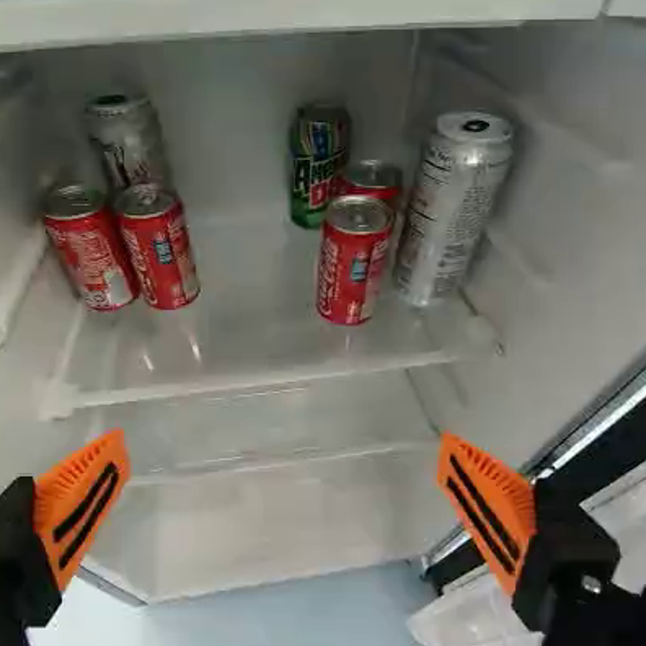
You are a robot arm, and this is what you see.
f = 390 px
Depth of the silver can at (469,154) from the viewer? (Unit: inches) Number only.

10.8

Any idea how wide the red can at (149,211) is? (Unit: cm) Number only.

5.1

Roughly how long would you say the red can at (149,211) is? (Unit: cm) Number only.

10.9

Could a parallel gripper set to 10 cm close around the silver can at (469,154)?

Yes

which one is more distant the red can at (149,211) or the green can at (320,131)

green can

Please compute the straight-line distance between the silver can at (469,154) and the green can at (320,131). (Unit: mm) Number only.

169

